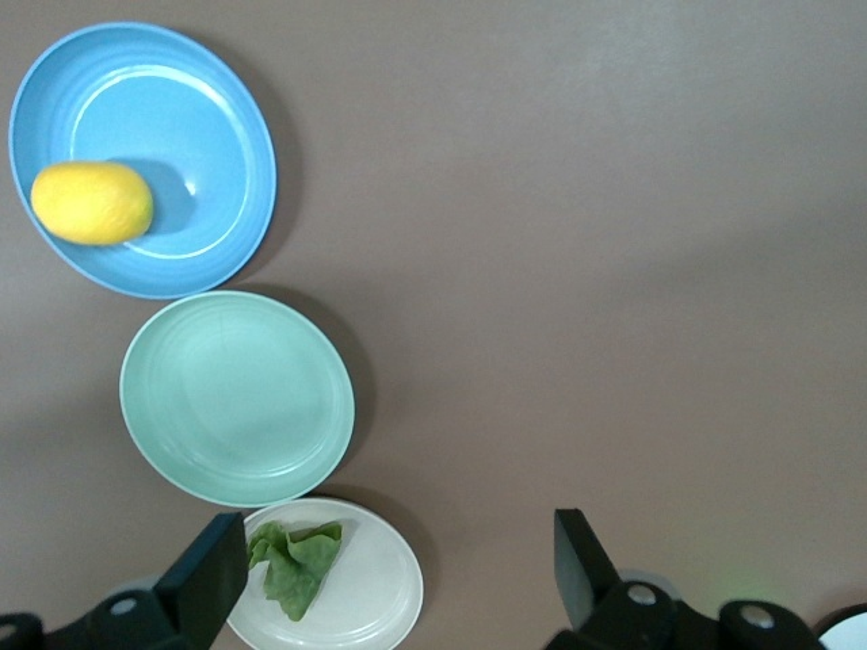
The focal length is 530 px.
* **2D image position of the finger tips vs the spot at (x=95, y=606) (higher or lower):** Higher
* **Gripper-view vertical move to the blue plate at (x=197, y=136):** Up
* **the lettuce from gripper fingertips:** 0.38 m
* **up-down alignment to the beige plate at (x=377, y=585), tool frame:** 0.23 m down
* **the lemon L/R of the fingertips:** Left
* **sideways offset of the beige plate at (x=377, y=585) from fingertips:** 0.04 m left
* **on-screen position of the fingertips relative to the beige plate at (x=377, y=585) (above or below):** Above
